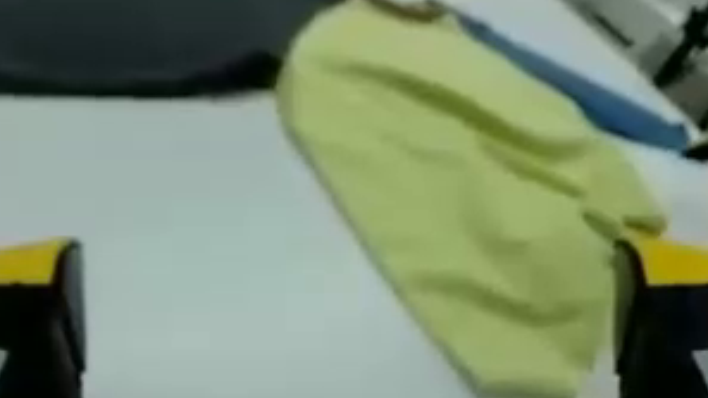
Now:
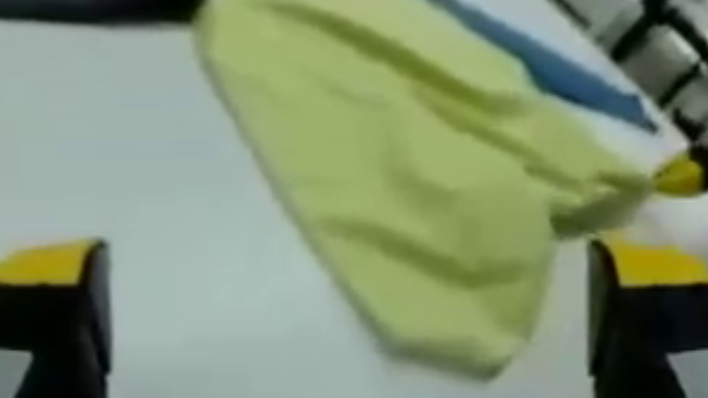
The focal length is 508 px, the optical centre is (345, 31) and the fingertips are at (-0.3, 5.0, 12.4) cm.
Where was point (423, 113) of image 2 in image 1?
[491, 164]
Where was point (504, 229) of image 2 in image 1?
[570, 272]
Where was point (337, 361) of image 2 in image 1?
out of view
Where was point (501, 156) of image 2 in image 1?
[561, 199]
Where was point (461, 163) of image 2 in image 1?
[529, 211]
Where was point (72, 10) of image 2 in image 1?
[157, 85]
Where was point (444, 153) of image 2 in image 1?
[514, 204]
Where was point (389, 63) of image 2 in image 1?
[457, 116]
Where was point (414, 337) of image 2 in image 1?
[496, 379]
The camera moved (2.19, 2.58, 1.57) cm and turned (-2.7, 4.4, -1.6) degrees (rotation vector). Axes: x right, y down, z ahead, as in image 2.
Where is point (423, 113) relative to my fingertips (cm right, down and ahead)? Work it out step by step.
Same point in image 1: (491, 164)
Lens distortion: too large to triangulate
Depth ≈ 32.4 cm
Right of the camera = (x − centre x) × depth / focal length = (423 − 345) × 32.4 / 508 = 5.0 cm
Down from the camera = (y − centre y) × depth / focal length = (113 − 31) × 32.4 / 508 = 5.2 cm
From the fingertips = (right, down, depth) − fingertips = (5.0, 5.2, 32.4) − (-0.3, 5.0, 12.4) = (5.3, 0.2, 20.0) cm
If I closed now, would that point be between the fingertips? no
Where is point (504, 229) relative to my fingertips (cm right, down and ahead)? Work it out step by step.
Same point in image 1: (570, 272)
Lens distortion: too large to triangulate
Depth ≈ 24.6 cm
Right of the camera ≈ 8.5 cm
Down from the camera ≈ 10.6 cm
From the fingertips = (right, down, depth) − fingertips = (8.5, 10.6, 24.6) − (-0.3, 5.0, 12.4) = (8.8, 5.6, 12.2) cm
If I closed now, would that point be between the fingertips? no
